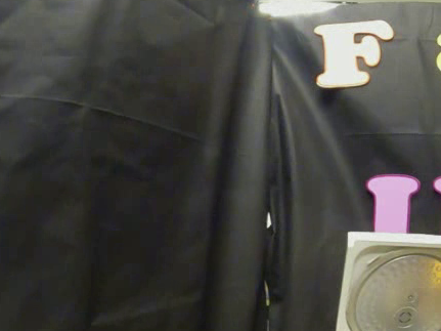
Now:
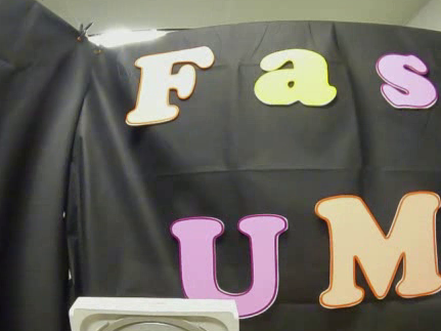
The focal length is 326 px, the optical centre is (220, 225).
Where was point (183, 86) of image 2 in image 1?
[369, 55]
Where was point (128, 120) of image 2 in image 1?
[319, 82]
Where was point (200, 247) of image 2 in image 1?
[395, 203]
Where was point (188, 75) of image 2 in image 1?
[372, 45]
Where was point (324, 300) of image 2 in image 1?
out of view
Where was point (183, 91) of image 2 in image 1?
[370, 59]
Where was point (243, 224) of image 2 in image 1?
[437, 184]
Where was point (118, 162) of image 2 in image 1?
[312, 120]
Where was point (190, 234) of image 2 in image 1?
[386, 190]
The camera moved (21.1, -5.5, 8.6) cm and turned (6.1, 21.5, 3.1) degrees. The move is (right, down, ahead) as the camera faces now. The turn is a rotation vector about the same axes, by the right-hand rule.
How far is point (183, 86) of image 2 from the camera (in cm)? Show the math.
Match in image 1: (369, 55)
Lens distortion: too large to triangulate
Depth by eye ≈ 90.5 cm
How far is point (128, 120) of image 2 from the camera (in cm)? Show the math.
Match in image 1: (319, 82)
Lens distortion: too large to triangulate
Depth by eye ≈ 93.3 cm
